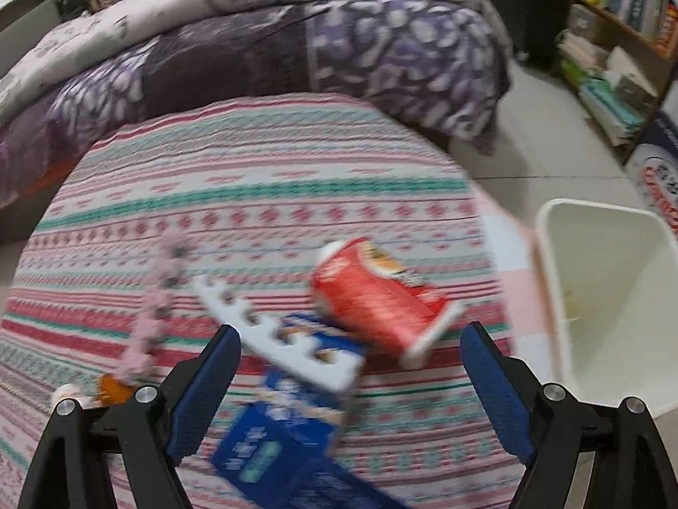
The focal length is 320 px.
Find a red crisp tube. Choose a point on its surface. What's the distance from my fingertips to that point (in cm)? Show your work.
Where the fingertips would meet: at (350, 328), depth: about 13.1 cm
Red crisp tube: at (378, 298), depth: about 18.3 cm
Ahead = object depth - fingertip depth = 18.3 - 13.1 = 5.2 cm
Right of the fingertips: about 1.6 cm
Down from the fingertips: about -0.4 cm
Straight-line distance = sqrt(ahead^2 + right^2 + down^2) = sqrt(5.2^2 + 1.6^2 + (-0.4)^2) = 5.5 cm
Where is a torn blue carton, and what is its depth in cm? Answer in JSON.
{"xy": [295, 435], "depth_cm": 13.6}
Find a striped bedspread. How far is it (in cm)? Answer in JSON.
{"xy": [254, 213], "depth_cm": 27.1}
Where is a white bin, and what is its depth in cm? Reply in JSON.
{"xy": [620, 311], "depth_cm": 32.6}
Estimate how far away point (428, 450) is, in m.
0.170
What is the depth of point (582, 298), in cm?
38.1
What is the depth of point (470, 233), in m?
0.256
